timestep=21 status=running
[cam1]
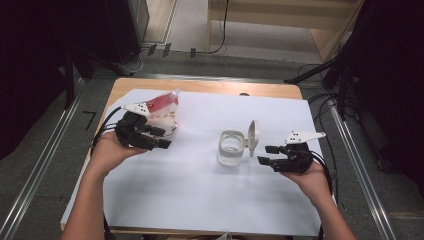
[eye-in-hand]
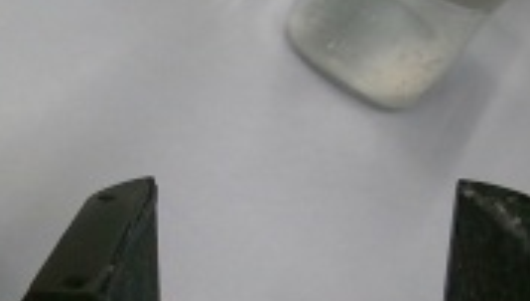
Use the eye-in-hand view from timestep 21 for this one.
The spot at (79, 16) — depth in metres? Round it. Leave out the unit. 0.28
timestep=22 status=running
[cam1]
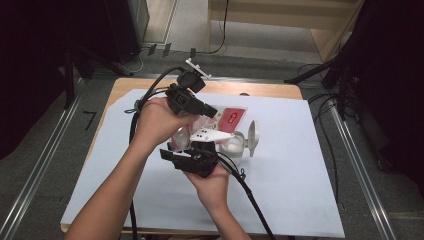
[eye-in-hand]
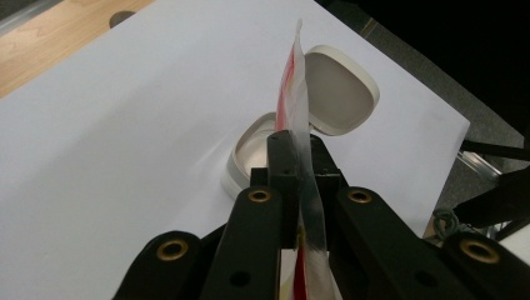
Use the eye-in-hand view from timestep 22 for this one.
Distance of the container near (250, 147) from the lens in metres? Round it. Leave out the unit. 0.26
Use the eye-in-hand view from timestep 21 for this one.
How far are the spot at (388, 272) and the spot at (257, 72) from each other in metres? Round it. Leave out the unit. 0.10
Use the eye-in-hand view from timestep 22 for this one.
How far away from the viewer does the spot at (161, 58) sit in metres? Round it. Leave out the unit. 0.36
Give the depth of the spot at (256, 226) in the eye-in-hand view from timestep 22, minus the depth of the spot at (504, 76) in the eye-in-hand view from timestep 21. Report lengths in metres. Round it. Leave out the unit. -0.27
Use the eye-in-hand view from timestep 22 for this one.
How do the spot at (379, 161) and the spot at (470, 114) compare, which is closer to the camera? spot at (379, 161)
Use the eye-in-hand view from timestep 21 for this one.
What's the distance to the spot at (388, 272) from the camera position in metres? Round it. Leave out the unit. 0.25
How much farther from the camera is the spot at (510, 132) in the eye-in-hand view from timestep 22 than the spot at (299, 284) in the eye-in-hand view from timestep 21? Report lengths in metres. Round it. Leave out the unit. 1.04
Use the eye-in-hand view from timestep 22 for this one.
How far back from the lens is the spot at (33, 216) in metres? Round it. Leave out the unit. 0.27
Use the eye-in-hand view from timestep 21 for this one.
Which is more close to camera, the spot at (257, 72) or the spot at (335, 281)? spot at (335, 281)
